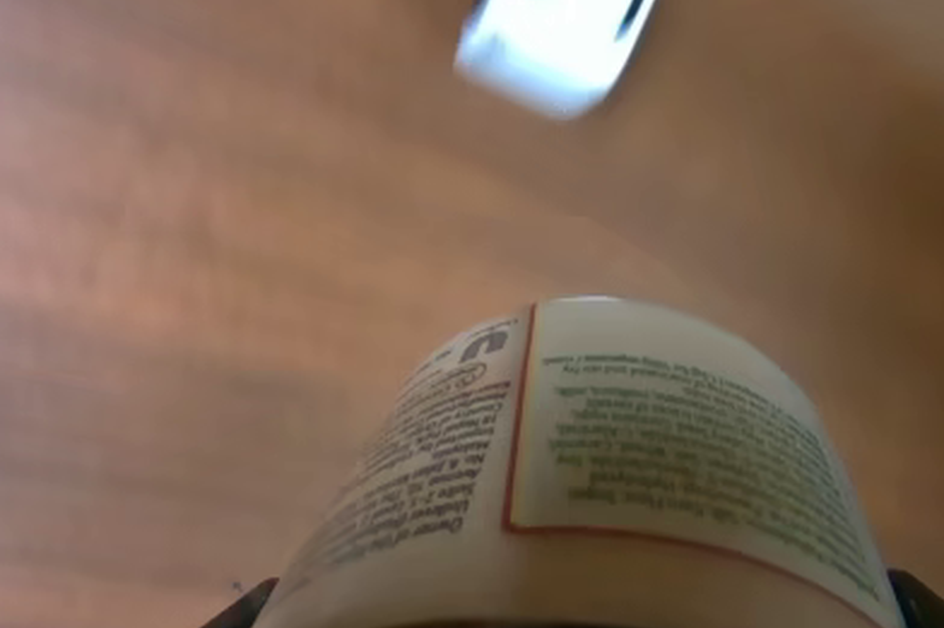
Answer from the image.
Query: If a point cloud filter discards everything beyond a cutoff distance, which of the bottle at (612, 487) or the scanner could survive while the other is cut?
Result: the bottle
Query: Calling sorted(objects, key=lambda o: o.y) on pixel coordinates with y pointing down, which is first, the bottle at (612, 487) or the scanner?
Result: the scanner
